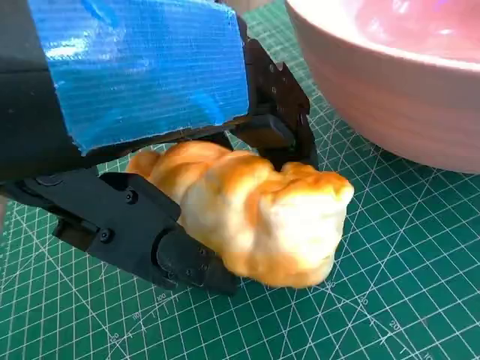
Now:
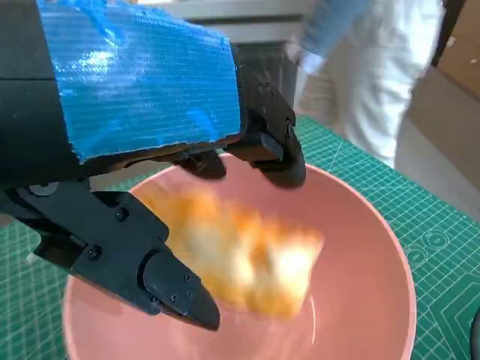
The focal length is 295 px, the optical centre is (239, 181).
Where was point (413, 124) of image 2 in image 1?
out of view
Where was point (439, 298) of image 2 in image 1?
out of view
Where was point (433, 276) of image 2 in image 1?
out of view
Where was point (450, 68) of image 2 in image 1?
out of view
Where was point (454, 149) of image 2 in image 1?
out of view
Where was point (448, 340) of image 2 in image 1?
out of view
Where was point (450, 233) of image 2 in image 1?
out of view
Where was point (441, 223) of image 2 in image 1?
out of view
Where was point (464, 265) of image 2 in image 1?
out of view
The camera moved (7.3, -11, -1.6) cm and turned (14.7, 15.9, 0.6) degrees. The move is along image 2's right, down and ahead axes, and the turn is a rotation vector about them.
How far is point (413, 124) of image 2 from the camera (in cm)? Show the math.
Match in image 1: out of view, so can't triangulate
Depth ≈ 178.3 cm
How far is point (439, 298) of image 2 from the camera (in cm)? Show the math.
Match in image 1: out of view, so can't triangulate
Depth ≈ 24.9 cm
